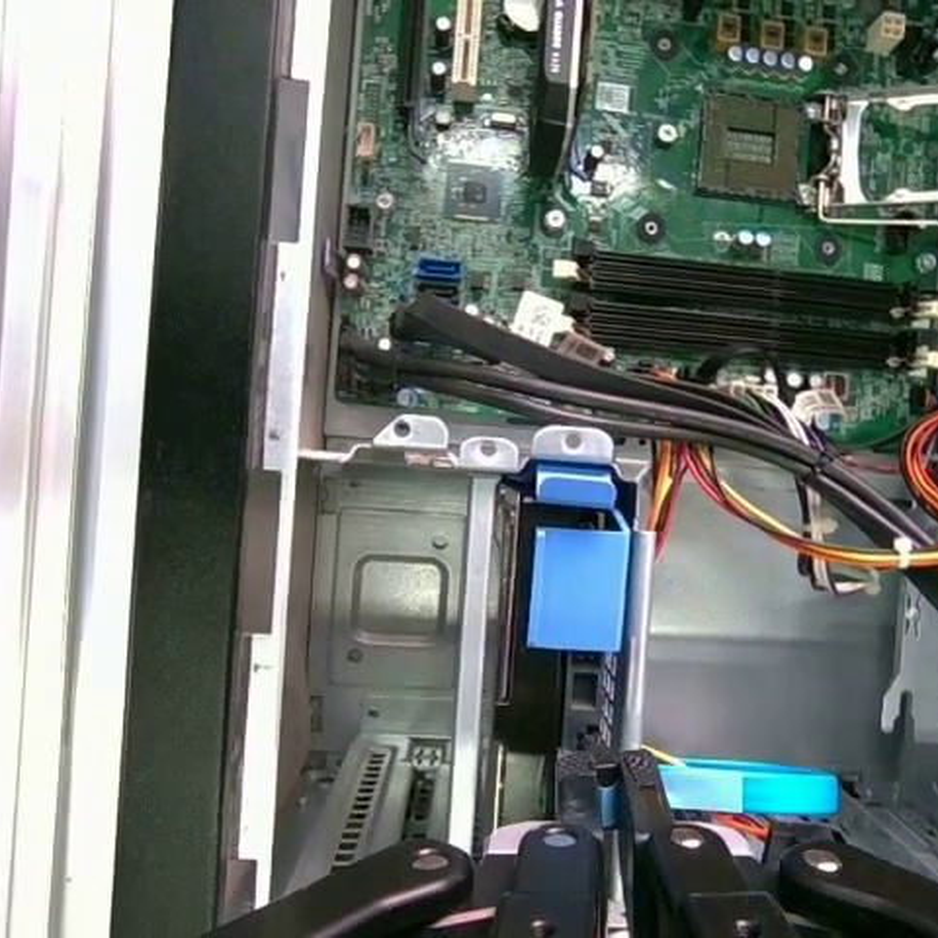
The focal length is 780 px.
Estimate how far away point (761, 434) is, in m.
0.252
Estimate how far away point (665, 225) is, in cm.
31.0
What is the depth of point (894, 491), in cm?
32.8
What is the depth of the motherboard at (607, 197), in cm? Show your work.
Physical size: about 21.4 cm
Opposite edges: (346, 176), (875, 219)
Size in pixels = sqrt((875 - 346)^2 + (219 - 176)^2) = 531 px
Distance from the camera = focal length * physical size / size in pixels = 780 * 21.4 / 531 = 31.4 cm
